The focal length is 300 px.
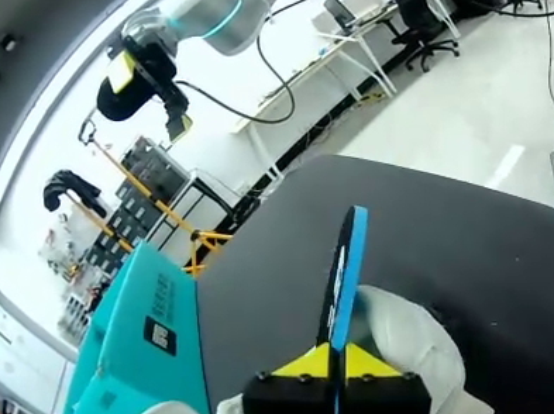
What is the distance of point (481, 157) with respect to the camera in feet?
4.183

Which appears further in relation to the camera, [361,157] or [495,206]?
[361,157]

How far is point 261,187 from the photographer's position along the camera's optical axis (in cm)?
322.9

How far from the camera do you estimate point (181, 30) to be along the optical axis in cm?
42.5

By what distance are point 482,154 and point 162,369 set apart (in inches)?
64.11

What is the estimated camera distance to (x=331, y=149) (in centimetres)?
273.2

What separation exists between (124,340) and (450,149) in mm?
1752

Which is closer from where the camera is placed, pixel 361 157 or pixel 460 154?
pixel 460 154

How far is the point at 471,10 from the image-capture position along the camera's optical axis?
2.783 metres

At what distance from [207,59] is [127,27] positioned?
2711 millimetres

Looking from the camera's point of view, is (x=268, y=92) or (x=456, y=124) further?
(x=268, y=92)

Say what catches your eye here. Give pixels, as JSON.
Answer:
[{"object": "insole", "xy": [341, 268]}]

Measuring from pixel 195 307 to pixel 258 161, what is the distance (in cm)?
267.3

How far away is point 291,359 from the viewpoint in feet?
0.915

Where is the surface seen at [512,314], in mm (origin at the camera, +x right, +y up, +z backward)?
(160, -73, -147)

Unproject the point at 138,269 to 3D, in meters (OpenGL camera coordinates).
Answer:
(-0.258, -0.106, -0.496)

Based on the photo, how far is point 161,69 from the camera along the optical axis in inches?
12.90

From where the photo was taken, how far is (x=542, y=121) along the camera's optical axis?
106.2 centimetres
